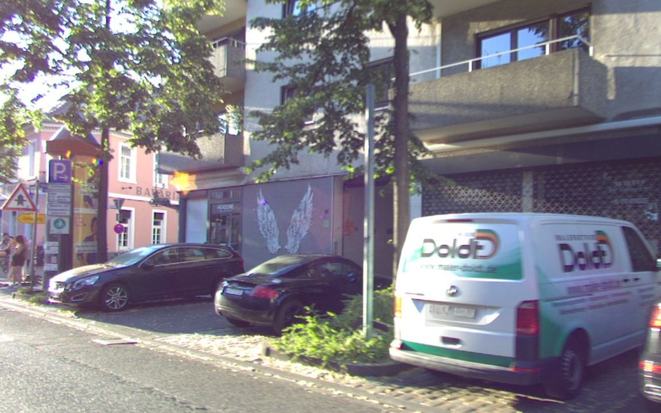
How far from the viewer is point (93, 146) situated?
722 inches

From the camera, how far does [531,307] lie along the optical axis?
5280 mm

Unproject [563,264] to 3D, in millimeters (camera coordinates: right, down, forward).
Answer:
(2340, 569, 5546)

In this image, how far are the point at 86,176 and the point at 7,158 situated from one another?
2035 centimetres

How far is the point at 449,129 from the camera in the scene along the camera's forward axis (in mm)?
13146

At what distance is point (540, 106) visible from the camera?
1079 cm

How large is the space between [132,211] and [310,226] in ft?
77.8

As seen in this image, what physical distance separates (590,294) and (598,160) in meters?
5.98

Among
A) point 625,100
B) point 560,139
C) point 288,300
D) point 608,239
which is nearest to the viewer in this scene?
point 608,239

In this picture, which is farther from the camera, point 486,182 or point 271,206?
point 271,206

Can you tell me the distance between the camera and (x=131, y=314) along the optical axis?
42.1 ft

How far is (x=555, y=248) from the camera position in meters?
5.54

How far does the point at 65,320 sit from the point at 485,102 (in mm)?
9520

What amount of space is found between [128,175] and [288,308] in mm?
31390

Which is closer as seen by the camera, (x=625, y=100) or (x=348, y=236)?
(x=625, y=100)

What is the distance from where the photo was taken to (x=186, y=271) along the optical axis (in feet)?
46.4

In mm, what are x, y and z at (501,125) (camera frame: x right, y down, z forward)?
(3778, -1754, 12454)

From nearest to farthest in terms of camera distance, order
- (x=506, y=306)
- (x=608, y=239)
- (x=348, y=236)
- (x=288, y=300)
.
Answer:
1. (x=506, y=306)
2. (x=608, y=239)
3. (x=288, y=300)
4. (x=348, y=236)

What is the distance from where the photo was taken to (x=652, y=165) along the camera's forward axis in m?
10.5

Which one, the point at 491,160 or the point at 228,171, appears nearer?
the point at 491,160

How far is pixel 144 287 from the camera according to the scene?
13.4 meters

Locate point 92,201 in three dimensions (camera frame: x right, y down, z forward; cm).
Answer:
(-721, -13, 1834)

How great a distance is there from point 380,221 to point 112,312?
8839mm
